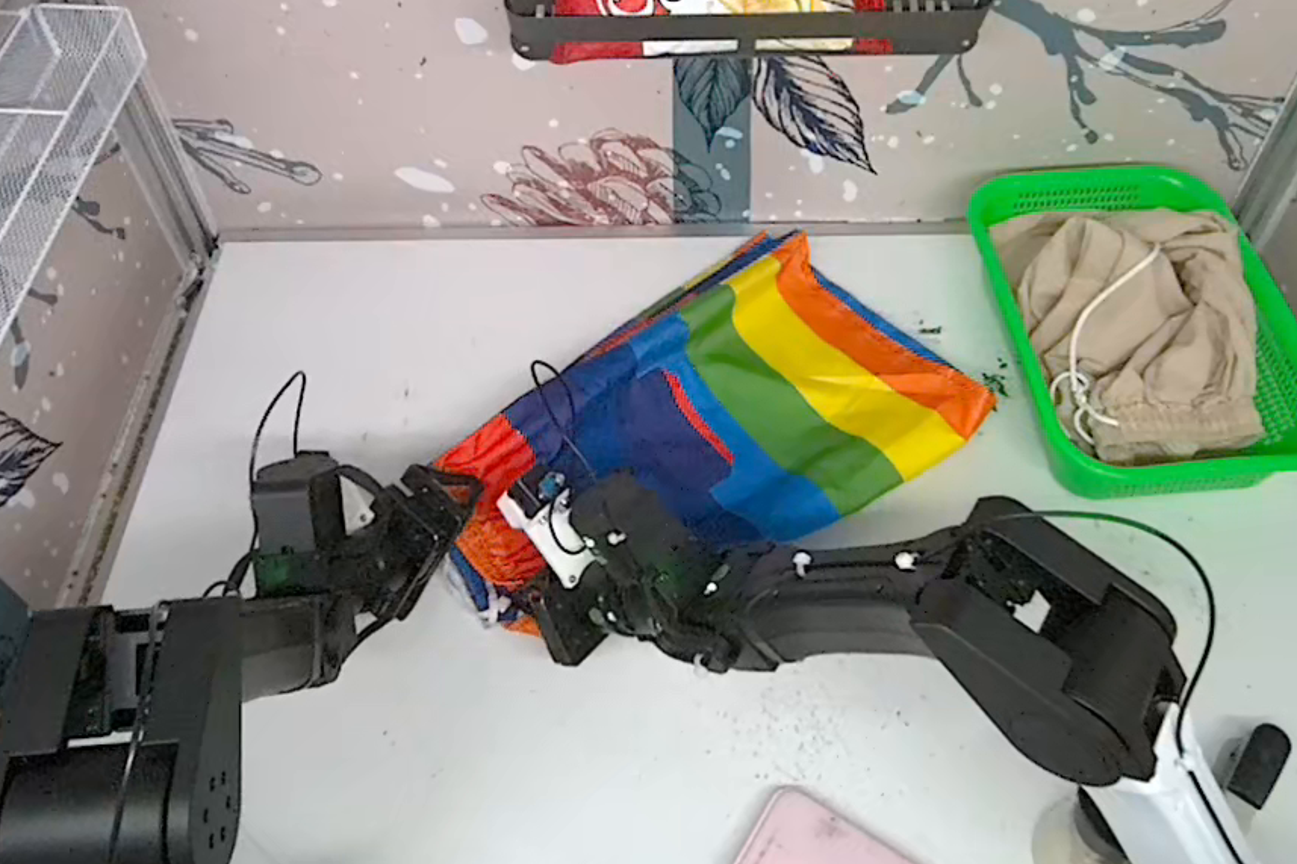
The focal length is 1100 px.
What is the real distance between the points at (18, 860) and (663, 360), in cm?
69.3
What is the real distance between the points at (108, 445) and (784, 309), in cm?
70.3
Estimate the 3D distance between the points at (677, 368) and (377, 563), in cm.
35.3
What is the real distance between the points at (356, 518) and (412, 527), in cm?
5.1
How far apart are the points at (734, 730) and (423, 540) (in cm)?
29.0
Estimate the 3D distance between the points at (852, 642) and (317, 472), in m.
0.39
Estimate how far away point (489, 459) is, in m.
0.96
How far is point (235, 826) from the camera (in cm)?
50.5
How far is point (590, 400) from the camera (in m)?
0.99
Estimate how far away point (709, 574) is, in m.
0.77
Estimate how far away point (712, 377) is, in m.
1.09
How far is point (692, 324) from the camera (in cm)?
107.9
